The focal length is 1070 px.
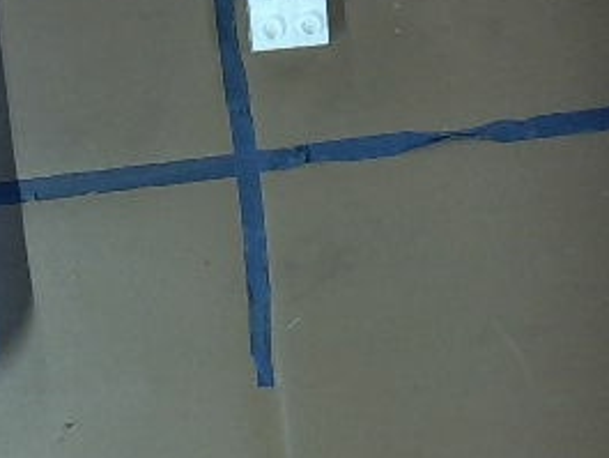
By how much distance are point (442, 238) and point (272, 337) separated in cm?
8.7

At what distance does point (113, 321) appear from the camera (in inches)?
18.57

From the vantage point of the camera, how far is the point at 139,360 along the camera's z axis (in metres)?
0.475

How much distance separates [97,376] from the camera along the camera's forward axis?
474 mm

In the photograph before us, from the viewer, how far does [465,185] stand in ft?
1.568

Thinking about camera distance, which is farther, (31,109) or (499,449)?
(499,449)

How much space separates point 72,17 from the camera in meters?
0.454

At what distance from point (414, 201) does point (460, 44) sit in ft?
0.227

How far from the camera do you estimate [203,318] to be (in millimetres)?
476

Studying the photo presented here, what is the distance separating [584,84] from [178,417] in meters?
0.230

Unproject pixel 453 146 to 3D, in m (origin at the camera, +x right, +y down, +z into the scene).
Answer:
(0.064, -0.036, 0.476)

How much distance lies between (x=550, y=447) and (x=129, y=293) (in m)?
0.202

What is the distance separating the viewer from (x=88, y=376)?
47.4 cm

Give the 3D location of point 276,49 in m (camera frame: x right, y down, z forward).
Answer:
(-0.012, -0.077, 0.463)

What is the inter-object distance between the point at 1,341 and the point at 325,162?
0.165 metres

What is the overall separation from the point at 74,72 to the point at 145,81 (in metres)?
0.031

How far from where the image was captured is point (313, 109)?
0.468 meters

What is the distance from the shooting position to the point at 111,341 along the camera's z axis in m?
0.473

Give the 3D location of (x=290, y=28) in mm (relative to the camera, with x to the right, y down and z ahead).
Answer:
(-6, -82, 442)

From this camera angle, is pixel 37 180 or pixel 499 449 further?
pixel 499 449
